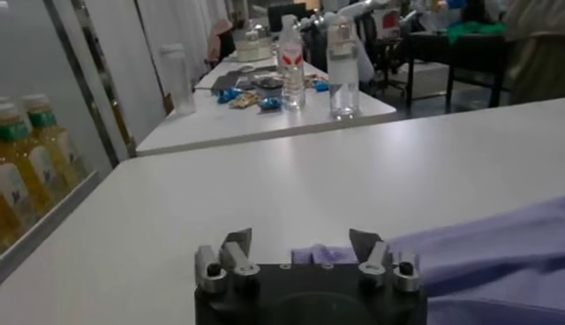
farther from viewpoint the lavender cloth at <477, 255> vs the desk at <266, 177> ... desk
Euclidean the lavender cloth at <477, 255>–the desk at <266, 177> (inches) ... 11
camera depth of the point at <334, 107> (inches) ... 27
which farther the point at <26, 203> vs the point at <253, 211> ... point at <26, 203>
